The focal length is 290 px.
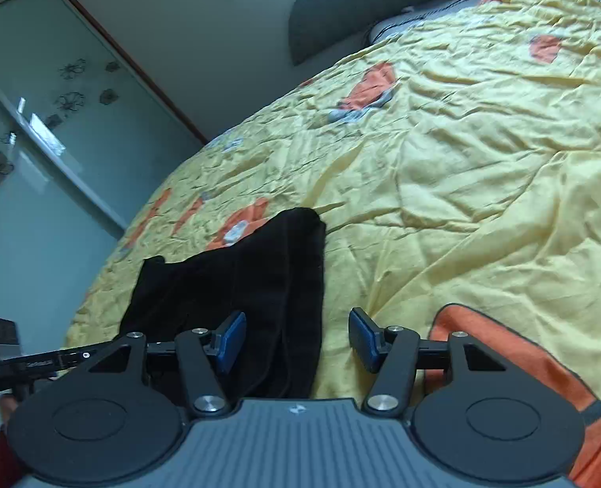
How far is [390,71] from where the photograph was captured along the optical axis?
14.06 inches

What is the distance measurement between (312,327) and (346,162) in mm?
160

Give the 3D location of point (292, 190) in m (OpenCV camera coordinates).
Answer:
(-0.007, -0.051, 0.277)

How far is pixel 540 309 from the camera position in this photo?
0.086 meters

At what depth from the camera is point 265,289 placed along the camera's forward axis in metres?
0.172

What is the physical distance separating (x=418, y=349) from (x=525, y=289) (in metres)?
0.060

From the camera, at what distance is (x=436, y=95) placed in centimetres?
23.4

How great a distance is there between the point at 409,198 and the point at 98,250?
1.286 m

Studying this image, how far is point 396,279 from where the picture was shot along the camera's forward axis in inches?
5.65

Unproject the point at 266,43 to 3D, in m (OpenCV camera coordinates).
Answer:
(-0.164, -0.968, 1.171)

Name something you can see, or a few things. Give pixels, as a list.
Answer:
- glass wardrobe door (44, 141)

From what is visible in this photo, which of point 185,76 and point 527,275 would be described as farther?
point 185,76

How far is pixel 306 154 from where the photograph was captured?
31.7 centimetres

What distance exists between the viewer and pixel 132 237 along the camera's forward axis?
67.0 centimetres

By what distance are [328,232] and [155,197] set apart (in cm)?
78.8

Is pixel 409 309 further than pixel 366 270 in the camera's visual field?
No

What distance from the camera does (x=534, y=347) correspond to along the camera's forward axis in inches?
3.14

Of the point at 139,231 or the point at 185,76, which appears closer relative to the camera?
the point at 139,231
